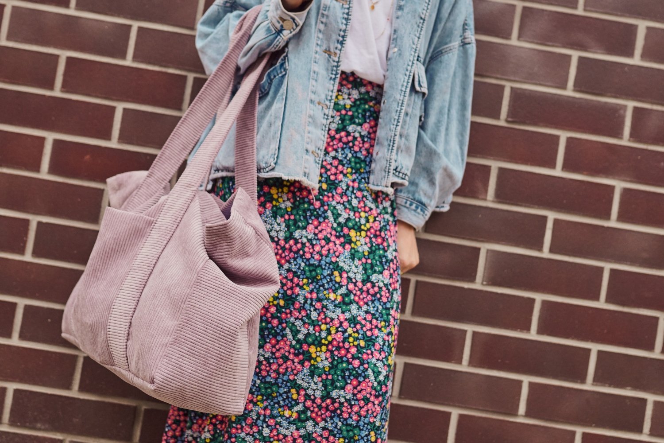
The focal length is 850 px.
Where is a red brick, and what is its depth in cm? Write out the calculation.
Pixel: (124, 82)
Endpoints: (64, 73), (184, 93)
Size in the image = √((184 - 64)² + (93 - 73)²) = 122 px
True size ≈ 23.8 cm
Distance = focal length × true size / size in the image = 850 × 23.8 / 122 = 165.8 cm
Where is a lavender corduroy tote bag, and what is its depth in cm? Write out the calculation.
Pixel: (184, 261)
Endpoints: (155, 397), (251, 9)
Size in the image = √((251 - 155)² + (397 - 9)²) = 400 px
True size ≈ 61.1 cm
Distance = focal length × true size / size in the image = 850 × 61.1 / 400 = 129.8 cm
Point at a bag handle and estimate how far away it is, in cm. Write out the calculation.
Pixel: (194, 120)
Endpoints: (136, 212), (260, 5)
Size in the image = √((260 - 136)² + (212 - 5)²) = 241 px
True size ≈ 41.0 cm
Distance = focal length × true size / size in the image = 850 × 41.0 / 241 = 144.6 cm
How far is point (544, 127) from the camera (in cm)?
170.2
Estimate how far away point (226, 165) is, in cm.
146.2
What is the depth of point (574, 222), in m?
1.712
